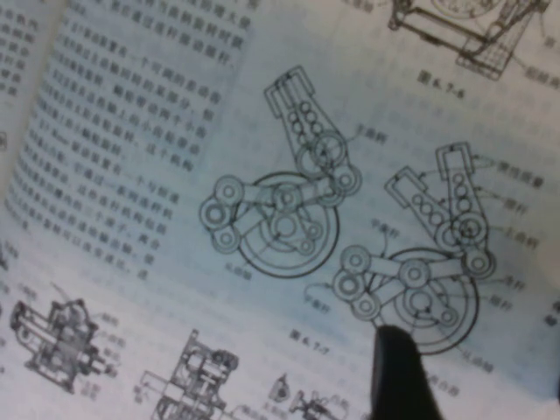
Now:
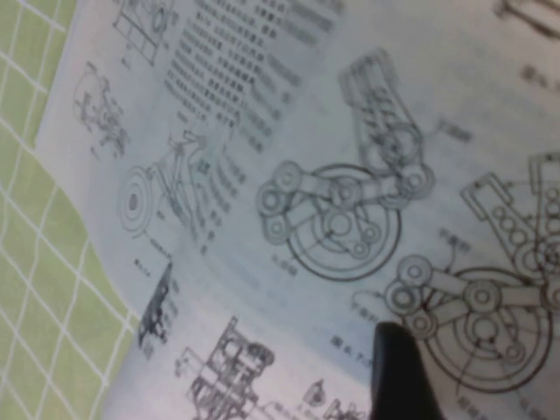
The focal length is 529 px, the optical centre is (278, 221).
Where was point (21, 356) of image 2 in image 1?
out of view
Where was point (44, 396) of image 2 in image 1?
out of view
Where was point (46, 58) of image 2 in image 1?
out of view
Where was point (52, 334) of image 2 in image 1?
out of view
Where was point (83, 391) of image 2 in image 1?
out of view
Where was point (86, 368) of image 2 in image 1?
out of view
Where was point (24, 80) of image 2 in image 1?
out of view
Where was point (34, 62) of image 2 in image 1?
out of view
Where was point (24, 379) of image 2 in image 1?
out of view
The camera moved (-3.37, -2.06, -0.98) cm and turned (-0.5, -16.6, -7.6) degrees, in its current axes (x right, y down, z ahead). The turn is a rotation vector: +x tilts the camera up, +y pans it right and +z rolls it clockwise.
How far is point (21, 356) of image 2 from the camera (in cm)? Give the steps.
Same point in image 1: out of view, so can't triangulate
Depth by eye ~ 35.9 cm
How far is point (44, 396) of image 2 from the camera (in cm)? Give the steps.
Same point in image 1: out of view, so can't triangulate
Depth by eye ~ 34.0 cm
